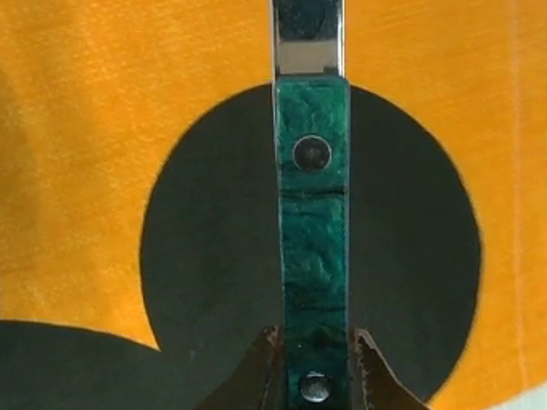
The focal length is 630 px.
Measured from the camera, the point at 180,344 is 22.0 centimeters away.
The point at 147,335 has a depth from the camera of 21.4 centimeters.
The camera sees the point at 473,287 at a depth of 26.4 centimeters.
The point at 152,37 sits 18.6 centimeters from the camera.
